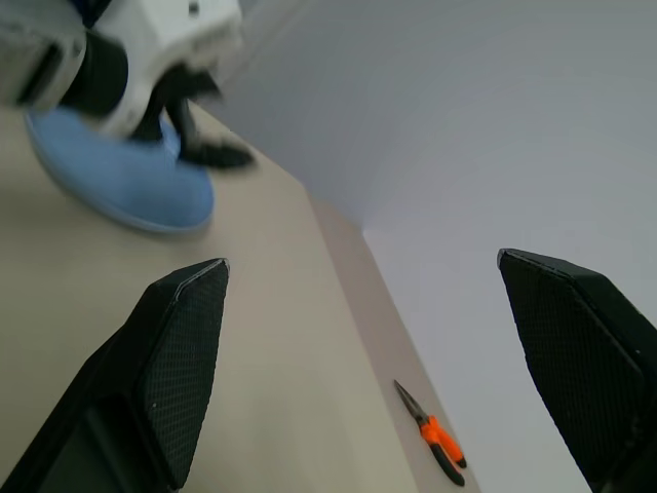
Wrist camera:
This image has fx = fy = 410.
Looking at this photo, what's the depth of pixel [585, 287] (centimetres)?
7.0 centimetres
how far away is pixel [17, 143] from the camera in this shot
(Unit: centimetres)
29.7 centimetres
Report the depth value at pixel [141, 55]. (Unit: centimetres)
20.8 centimetres
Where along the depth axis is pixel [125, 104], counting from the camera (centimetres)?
21.7 centimetres
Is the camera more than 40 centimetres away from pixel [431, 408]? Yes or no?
Yes
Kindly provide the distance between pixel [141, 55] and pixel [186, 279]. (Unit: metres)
0.182 metres
